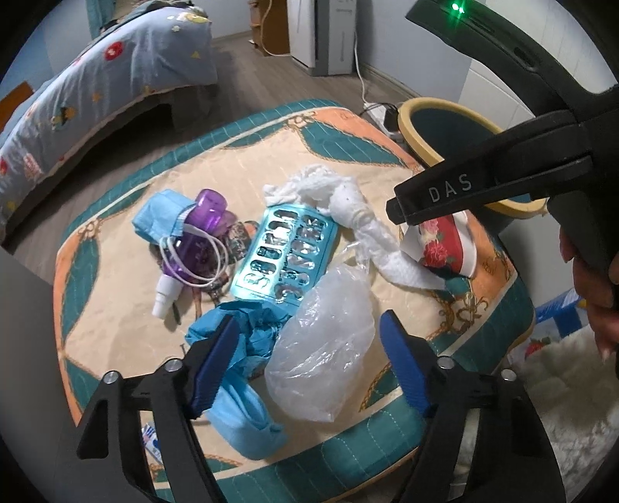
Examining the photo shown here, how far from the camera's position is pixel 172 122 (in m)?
0.78

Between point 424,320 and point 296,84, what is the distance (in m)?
1.11

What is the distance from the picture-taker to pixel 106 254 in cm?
20.8

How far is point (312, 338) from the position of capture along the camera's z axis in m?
0.12

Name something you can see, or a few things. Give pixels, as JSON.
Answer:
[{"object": "clear plastic bag", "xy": [320, 348]}]

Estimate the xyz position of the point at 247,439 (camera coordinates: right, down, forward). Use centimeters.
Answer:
(-3.4, 9.9, 9.7)

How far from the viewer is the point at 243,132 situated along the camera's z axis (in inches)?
10.87

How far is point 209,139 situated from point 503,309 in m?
0.39

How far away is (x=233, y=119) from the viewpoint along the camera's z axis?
2.425 ft

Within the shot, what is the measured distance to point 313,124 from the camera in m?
0.28

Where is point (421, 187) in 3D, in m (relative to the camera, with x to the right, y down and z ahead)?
(0.044, -0.027, 0.083)

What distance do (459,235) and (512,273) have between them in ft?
0.29

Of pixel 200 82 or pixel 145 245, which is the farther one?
pixel 200 82

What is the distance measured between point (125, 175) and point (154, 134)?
24.7cm

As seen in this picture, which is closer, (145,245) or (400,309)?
(400,309)

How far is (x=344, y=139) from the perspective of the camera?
272 millimetres

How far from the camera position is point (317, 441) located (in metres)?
0.13

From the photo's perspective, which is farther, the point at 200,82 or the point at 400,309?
the point at 200,82
